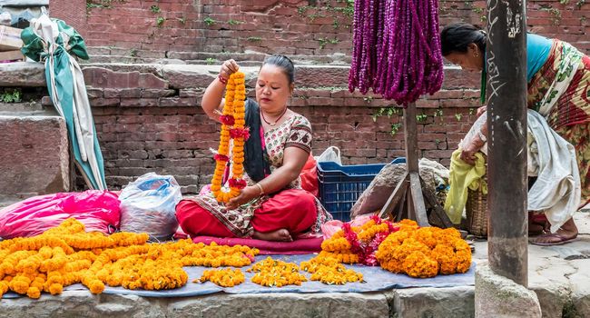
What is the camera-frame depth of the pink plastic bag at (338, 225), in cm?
427.7
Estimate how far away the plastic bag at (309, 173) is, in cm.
500.4
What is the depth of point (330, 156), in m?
5.398
